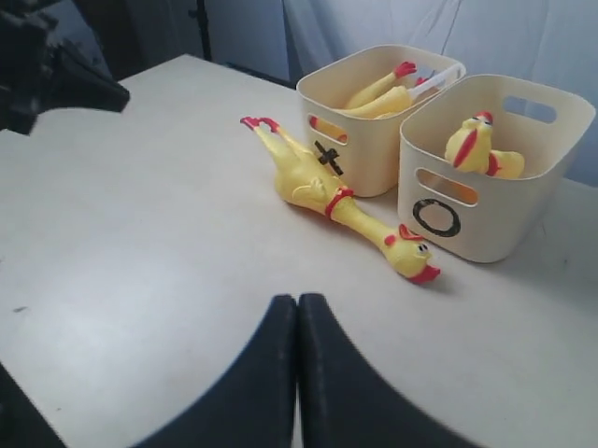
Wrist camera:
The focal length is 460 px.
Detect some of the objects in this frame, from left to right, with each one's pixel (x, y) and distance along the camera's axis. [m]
yellow rubber chicken: [301, 180], 0.625 m
beige plastic bin: [367, 163], 0.643 m
yellow rubber chicken: [469, 149], 0.414 m
beige plastic bin: [475, 217], 0.536 m

